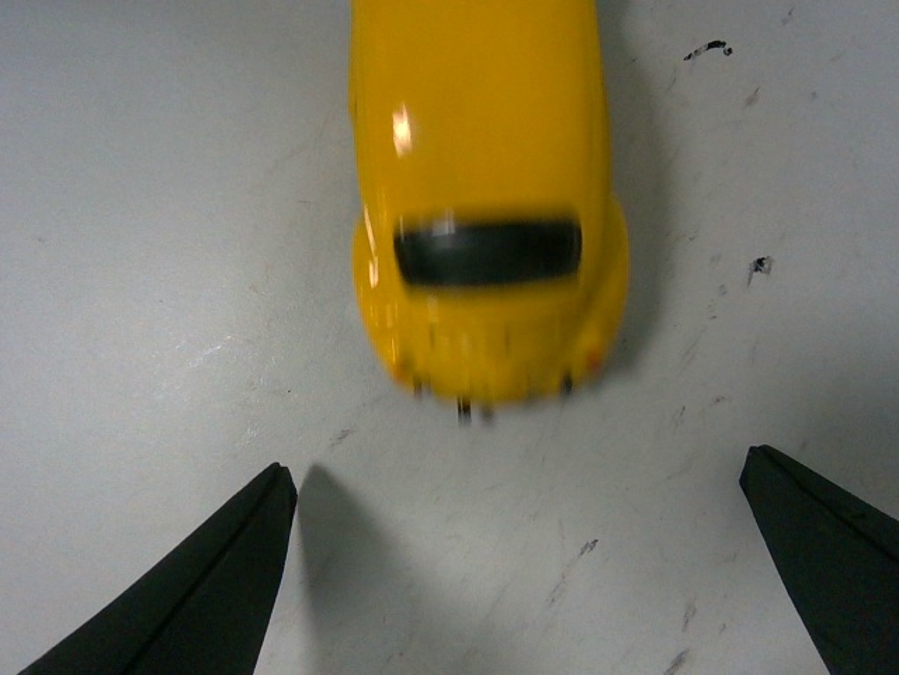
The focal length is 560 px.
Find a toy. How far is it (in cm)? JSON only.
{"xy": [492, 239], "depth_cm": 7.9}
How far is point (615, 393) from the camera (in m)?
0.11
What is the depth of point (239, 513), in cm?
8.4
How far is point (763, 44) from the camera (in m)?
0.11
